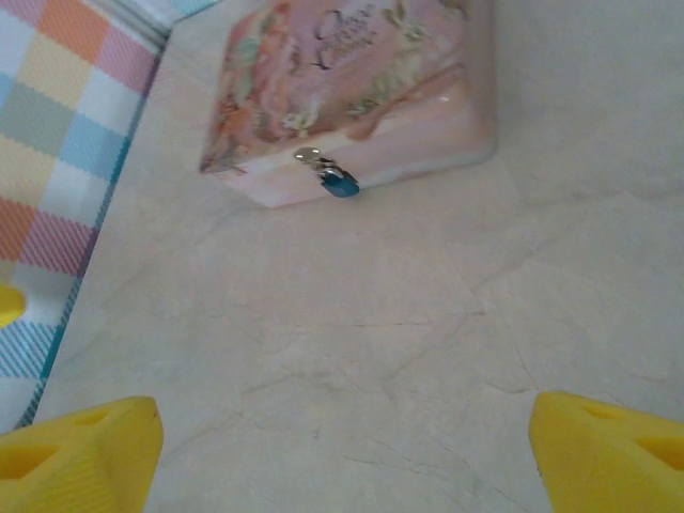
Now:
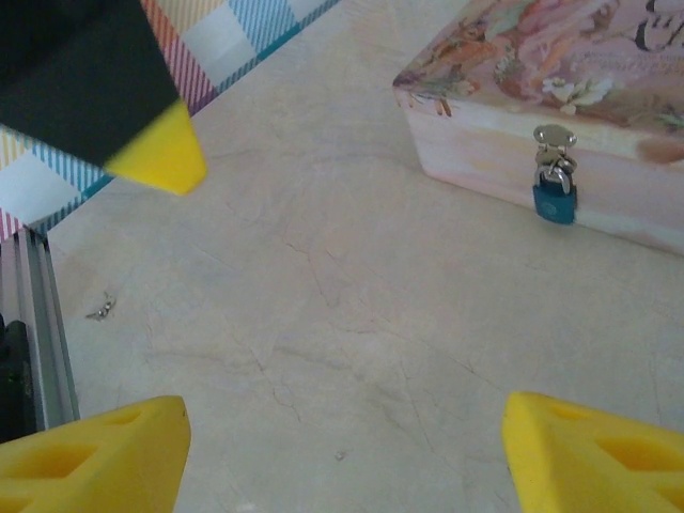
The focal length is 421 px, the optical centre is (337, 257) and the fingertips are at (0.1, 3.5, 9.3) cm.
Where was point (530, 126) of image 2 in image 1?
[290, 155]
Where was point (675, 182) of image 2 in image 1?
[384, 142]
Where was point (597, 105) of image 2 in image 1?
[316, 122]
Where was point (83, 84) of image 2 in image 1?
out of view
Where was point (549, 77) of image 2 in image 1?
[285, 115]
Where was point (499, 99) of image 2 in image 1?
[264, 148]
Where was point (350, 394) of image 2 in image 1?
[301, 391]
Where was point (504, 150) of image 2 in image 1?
[292, 173]
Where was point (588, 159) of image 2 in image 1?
[337, 153]
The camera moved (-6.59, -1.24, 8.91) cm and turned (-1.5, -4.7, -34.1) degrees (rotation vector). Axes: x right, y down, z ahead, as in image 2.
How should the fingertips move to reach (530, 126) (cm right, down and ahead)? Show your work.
Same point in image 1: (290, 155)
Lens distortion: small
Without the rotation = (290, 155) rotated by (1.5, 4.7, 34.1) degrees = (391, 145)
Parallax in x = 391 - 530 = -139 px
Pixels from centre = 391 - 337 = 54 px
Depth = (focal length * move right - pixels from centre * move ahead) / parallax = (421 * (-6.59) - 54 * 8.91) / (-139) = (-2774.39 - 481.14) / (-139) = -3255.53 / (-139) = 23.4 cm
Right of the camera: about 10.9 cm
Down from the camera: about -7.4 cm
Offset = (right, down, depth) - fingertips = (10.9, -7.4, 23.4) - (0.1, 3.5, 9.3) = (10.8, -10.9, 14.1) cm
Would closing now pinch that exact spot? no
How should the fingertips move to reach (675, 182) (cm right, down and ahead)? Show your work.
Same point in image 1: (384, 142)
Lens distortion: small
Without the rotation = (384, 142) rotated by (1.5, 4.7, 34.1) degrees = (479, 186)
Parallax in x = 479 - 675 = -196 px
Pixels from centre = 479 - 337 = 142 px
Depth = (focal length * move right - pixels from centre * move ahead) / parallax = (421 * (-6.59) - 142 * 8.91) / (-196) = (-2774.39 - 1265.22) / (-196) = -4039.61 / (-196) = 20.6 cm
Right of the camera: about 16.8 cm
Down from the camera: about -3.8 cm
Offset = (right, down, depth) - fingertips = (16.8, -3.8, 20.6) - (0.1, 3.5, 9.3) = (16.7, -7.3, 11.3) cm
Would closing now pinch that exact spot? no
